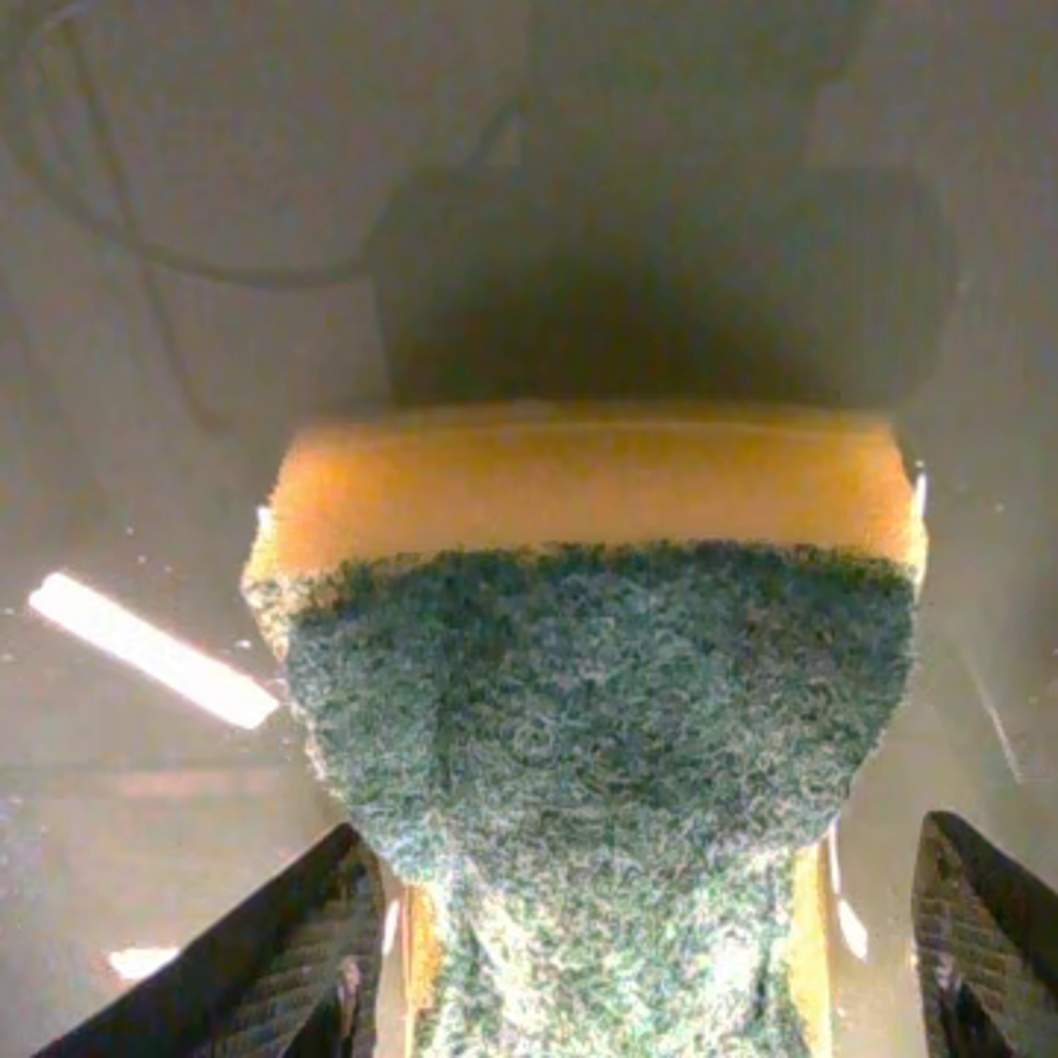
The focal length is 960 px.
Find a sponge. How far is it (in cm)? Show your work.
Location: (583, 592)
Endpoints: (310, 730), (880, 730)
Size in pixels = 880 - 310 = 570 px
Physical size ~ 4.9 cm
Depth = focal length * physical size / size in pixels = 960 * 4.9 / 570 = 8.3 cm
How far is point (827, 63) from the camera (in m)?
0.074
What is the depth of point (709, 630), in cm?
7.7
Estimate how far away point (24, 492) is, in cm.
9.5
